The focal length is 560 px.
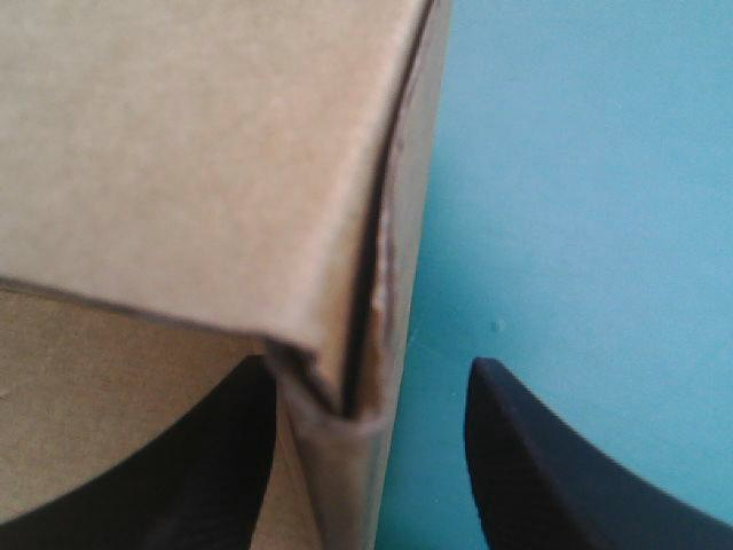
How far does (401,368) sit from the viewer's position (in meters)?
0.243

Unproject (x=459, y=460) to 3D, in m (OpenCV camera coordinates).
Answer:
(0.040, 0.091, 0.243)

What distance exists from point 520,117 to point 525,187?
29 millimetres

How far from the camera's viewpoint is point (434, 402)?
0.245 metres

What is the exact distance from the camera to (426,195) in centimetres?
24.5

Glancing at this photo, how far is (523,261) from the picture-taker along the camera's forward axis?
9.42 inches

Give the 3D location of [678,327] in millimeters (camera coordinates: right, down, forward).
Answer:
(127, 32, 231)

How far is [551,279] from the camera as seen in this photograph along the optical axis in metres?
0.238

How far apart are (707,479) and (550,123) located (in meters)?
0.158

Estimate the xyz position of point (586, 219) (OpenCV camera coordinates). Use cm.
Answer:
(9.2, -1.2, 23.6)

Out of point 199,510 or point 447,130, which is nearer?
point 199,510

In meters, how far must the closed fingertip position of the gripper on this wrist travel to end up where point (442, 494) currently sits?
0.146

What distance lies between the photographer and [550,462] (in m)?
0.080

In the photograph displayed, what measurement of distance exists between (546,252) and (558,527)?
0.179 meters

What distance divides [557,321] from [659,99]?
9.9cm

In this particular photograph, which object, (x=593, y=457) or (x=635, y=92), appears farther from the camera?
(x=635, y=92)

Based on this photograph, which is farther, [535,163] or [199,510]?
[535,163]

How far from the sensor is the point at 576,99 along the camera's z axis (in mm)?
236

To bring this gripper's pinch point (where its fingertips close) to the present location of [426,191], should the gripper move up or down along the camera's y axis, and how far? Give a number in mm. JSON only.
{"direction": "up", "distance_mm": 57}

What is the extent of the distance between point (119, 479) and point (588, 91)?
22.4cm

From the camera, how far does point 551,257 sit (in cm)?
23.8

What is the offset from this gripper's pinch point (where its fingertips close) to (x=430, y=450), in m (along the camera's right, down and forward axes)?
(0.027, 0.055, 0.123)

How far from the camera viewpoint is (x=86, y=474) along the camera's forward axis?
9.18 inches

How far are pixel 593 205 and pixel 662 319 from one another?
0.053m

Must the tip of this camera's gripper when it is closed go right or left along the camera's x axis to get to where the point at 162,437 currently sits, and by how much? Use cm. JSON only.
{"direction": "left", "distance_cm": 3.1}
